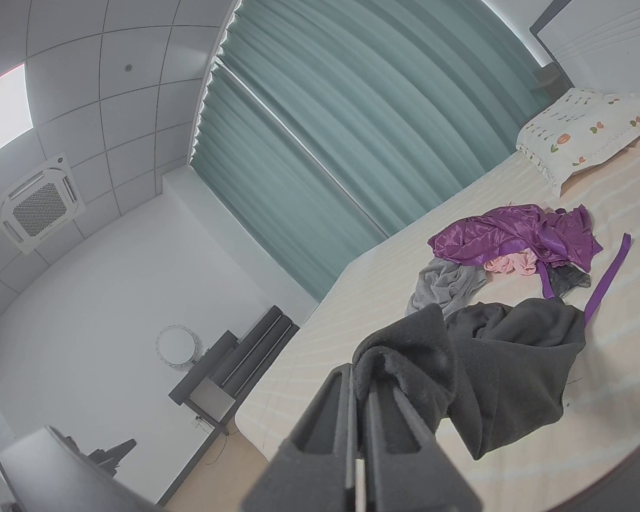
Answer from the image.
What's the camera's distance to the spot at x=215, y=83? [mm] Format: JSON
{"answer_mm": 1977}
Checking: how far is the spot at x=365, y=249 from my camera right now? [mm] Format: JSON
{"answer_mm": 2176}
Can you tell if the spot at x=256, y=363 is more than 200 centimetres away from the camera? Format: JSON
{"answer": true}
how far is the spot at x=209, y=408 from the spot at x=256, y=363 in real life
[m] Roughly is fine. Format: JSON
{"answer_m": 0.84}
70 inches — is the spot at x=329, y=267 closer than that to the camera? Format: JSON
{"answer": false}
